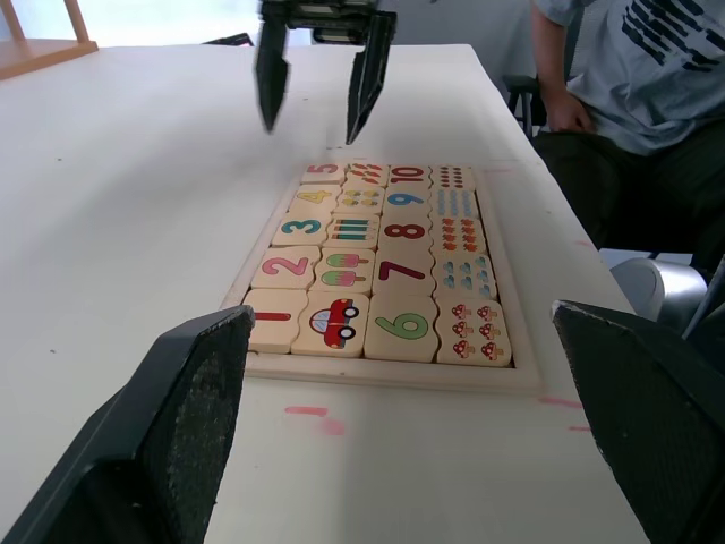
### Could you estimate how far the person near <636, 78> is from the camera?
85.2 centimeters.

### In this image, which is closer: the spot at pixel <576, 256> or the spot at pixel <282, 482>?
The spot at pixel <282, 482>.

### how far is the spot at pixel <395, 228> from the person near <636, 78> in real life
86.9 centimeters.

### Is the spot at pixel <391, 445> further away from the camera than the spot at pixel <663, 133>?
No.

